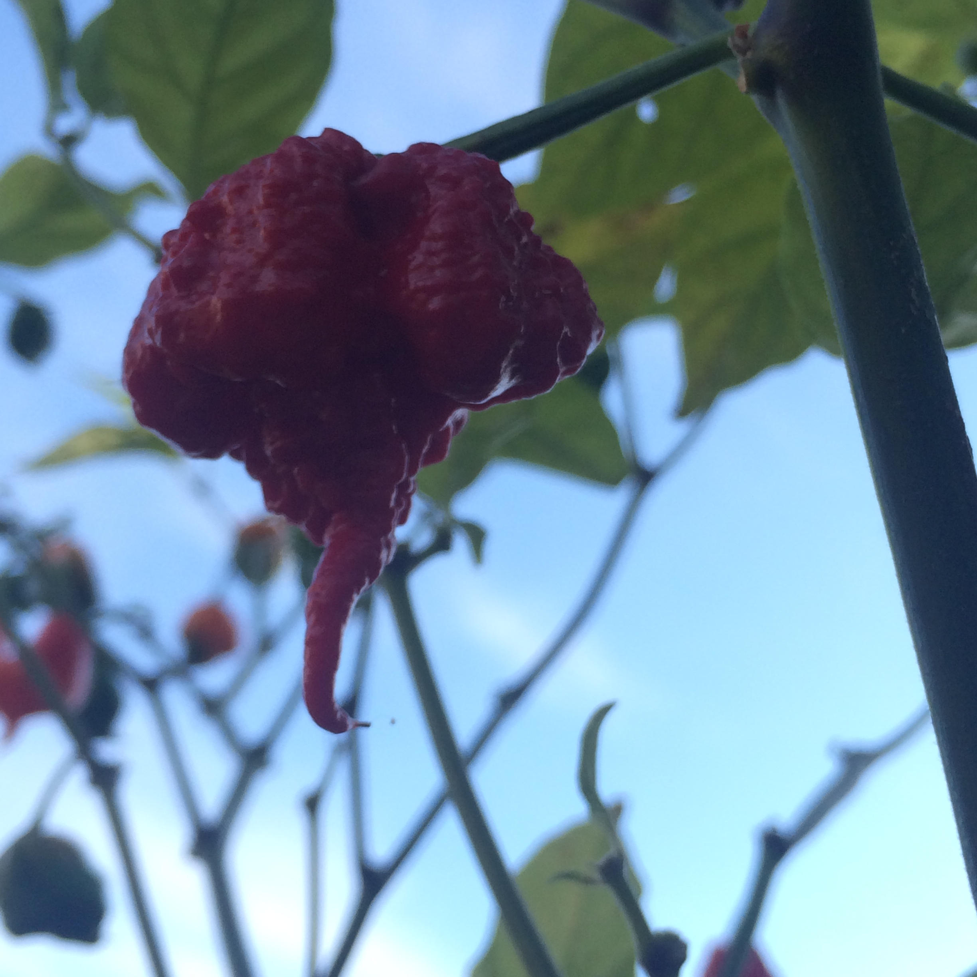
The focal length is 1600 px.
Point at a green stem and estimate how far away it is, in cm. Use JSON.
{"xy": [595, 101], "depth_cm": 15.1}
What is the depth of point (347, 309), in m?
0.163
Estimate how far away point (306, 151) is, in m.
0.166
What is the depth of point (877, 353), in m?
0.142
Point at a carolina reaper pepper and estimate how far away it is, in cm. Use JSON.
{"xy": [348, 339], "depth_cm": 16.3}
